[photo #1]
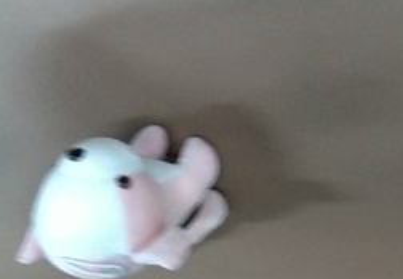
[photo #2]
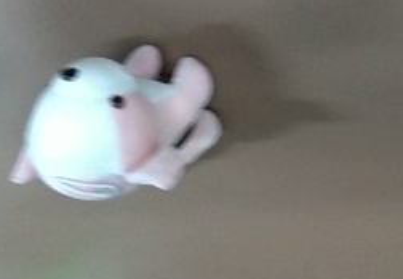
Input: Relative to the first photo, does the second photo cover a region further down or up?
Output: Down.
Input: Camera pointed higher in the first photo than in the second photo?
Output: Yes.
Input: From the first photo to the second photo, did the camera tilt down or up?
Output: Down.
